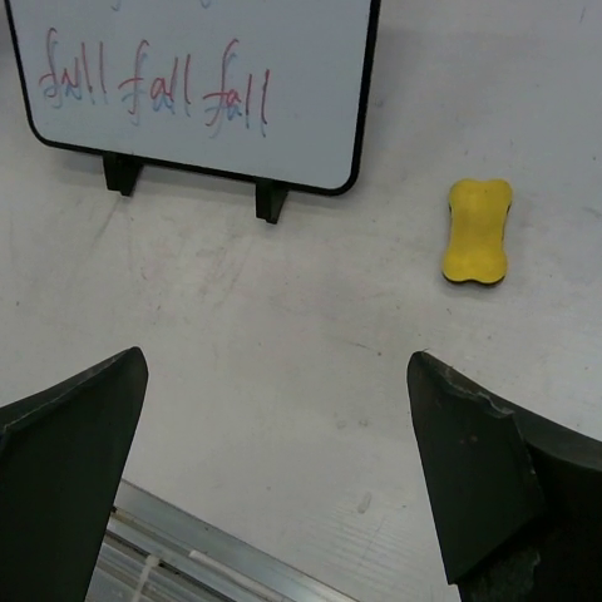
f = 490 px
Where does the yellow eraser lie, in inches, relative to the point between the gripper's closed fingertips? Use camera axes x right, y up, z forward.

(4.8, 2.0, 6.6)

